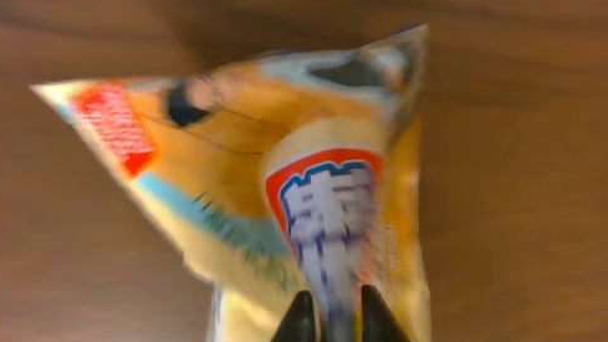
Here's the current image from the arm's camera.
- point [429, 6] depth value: 241 mm
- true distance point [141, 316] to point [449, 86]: 214 mm
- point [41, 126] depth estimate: 202 mm
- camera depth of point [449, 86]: 241 mm
